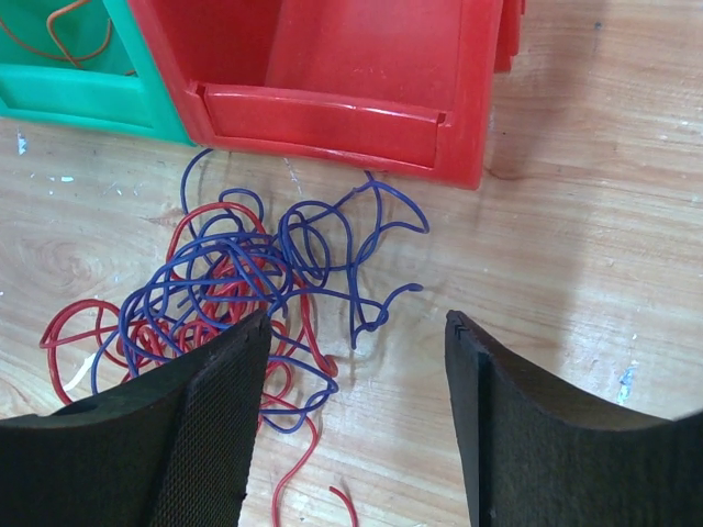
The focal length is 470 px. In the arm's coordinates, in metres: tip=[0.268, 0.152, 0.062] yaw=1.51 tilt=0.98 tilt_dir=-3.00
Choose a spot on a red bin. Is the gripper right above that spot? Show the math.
Red bin: pixel (348, 81)
Going straight down, the gripper lands at: (399, 317)
Gap right in the picture: about -0.021 m
Gap up in the picture: about 0.103 m
Picture right, in the arm's axes = (cos(yaw), sin(yaw)) = (cos(1.51), sin(1.51)) = (0.061, 0.998)
Picture up, in the arm's axes = (-sin(yaw), cos(yaw)) = (-0.998, 0.061)
Move = gap right * picture right + gap up * picture up = -0.021 * (0.061, 0.998) + 0.103 * (-0.998, 0.061) = (-0.104, -0.015) m
Goal = tip + move = (0.268, 0.152) + (-0.104, -0.015) = (0.164, 0.137) m
Length of the move = sqrt((-0.104)^2 + (-0.015)^2) = 0.105 m
Lined up (within 0.02 m)? 0.105 >= 0.02, so no
